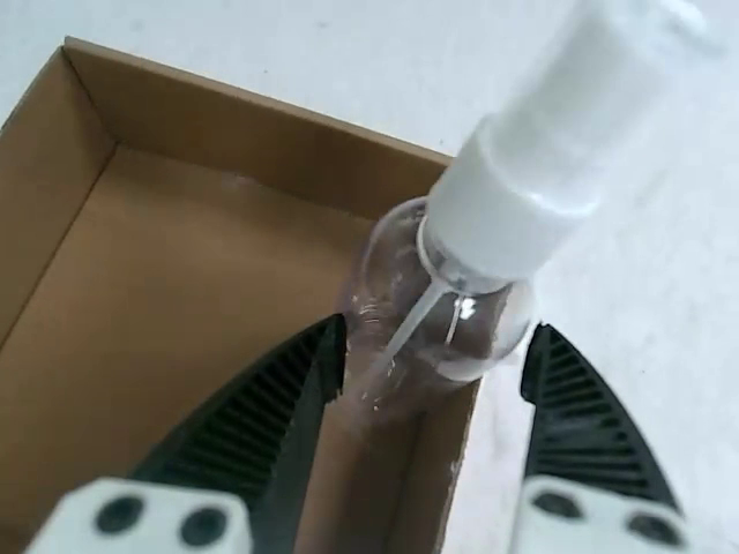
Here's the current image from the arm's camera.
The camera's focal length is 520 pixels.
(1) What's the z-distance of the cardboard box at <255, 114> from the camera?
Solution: 0.184 m
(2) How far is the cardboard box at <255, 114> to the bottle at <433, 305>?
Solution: 0.106 m
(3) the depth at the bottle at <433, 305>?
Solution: 0.119 m
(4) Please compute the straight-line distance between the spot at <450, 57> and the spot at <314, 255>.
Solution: 0.123 m
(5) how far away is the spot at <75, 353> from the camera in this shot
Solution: 0.192 m
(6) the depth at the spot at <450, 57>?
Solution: 0.256 m
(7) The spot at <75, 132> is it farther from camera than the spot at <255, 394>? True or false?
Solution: true
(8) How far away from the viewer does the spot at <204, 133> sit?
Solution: 0.202 m
